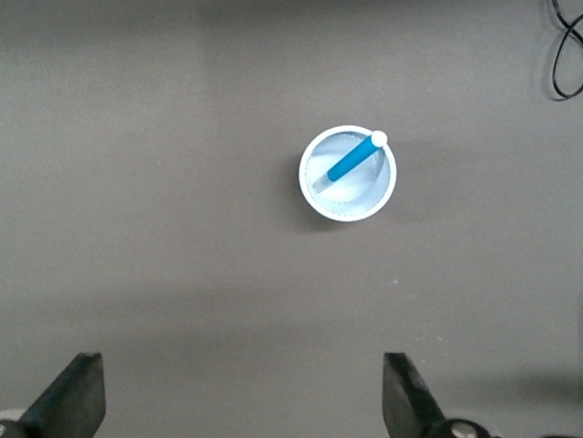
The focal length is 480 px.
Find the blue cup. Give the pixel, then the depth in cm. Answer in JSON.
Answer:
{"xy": [346, 199], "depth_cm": 54.2}

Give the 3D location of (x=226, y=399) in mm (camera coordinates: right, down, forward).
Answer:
(-81, 224, 595)

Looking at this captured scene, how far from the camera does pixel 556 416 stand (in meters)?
0.587

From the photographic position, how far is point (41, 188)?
0.562 meters

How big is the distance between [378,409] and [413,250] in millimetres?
200

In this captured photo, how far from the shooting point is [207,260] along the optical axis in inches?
22.43

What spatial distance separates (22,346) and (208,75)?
1.360 ft

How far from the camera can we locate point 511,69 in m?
0.530

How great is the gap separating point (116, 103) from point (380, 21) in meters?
0.317

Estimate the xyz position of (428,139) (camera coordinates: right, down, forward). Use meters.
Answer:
(0.155, -0.090, 0.543)

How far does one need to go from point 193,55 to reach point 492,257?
0.415m

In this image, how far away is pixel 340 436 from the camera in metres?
0.599

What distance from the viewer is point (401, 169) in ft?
1.802

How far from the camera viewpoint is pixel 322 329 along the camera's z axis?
57.9 cm

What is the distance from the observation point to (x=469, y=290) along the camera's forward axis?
56.8cm

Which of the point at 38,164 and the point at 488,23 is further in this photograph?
the point at 38,164
